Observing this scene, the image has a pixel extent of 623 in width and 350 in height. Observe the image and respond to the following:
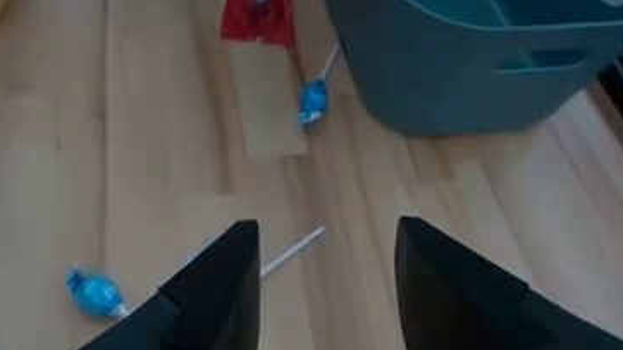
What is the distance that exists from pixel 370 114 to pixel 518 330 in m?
0.351

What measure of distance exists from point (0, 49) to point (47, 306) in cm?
20.8

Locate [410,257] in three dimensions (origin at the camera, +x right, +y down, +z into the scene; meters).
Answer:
(0.016, 0.013, 0.094)

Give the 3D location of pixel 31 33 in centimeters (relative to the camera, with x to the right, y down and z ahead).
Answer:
(-21.5, -10.8, 40.5)

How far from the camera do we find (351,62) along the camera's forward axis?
0.418 m

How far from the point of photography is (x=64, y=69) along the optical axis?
0.391 metres

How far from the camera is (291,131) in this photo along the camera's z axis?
39.1 cm

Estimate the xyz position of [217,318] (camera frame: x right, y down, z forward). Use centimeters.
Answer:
(-1.2, 1.7, 6.8)

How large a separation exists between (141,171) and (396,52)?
6.94 inches

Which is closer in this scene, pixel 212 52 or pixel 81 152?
pixel 81 152

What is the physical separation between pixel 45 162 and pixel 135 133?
0.060m

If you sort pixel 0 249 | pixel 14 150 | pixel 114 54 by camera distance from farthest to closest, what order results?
1. pixel 114 54
2. pixel 14 150
3. pixel 0 249

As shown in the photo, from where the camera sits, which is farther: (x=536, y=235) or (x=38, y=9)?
(x=38, y=9)

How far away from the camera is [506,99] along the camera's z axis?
369mm

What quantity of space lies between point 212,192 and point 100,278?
0.290 ft

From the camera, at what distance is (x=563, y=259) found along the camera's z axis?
370mm

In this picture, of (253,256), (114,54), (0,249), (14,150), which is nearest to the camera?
(253,256)

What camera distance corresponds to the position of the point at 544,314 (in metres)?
0.071

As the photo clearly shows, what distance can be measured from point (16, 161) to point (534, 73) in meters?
0.329

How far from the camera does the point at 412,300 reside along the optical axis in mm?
94

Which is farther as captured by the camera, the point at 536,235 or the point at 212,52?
the point at 212,52

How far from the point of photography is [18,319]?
0.292 meters

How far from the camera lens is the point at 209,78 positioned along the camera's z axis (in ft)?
1.334
